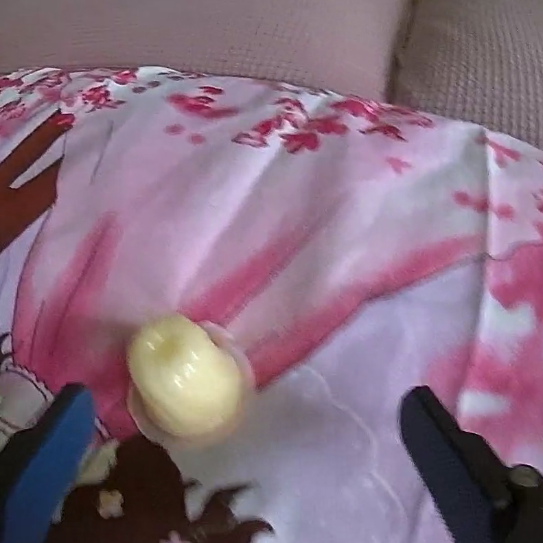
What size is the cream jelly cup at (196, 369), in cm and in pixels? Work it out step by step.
Physical span ≈ 4.6 cm
Edge pixels: (139, 424), (228, 339)
Span in pixels = √((228 − 139)² + (424 − 339)²) = 123 px
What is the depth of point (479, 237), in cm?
16.1
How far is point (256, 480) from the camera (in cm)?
12.7
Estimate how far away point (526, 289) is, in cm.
14.5
